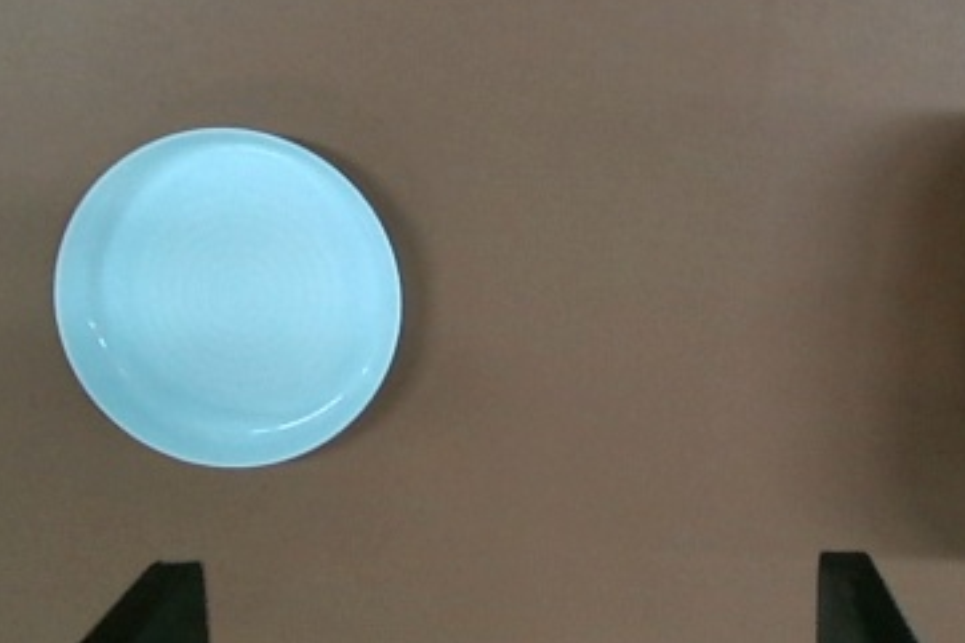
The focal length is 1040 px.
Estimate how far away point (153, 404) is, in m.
0.57
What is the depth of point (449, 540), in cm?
58.5
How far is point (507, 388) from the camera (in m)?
0.58
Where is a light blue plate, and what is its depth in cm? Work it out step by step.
Pixel: (230, 302)
Endpoints: (54, 297), (401, 297)
Apparent size = 401 − 54 = 347 px
True size ≈ 18.6 cm
Distance from the camera = focal length × true size ÷ apparent size = 1040 × 18.6 ÷ 347 = 55.7 cm
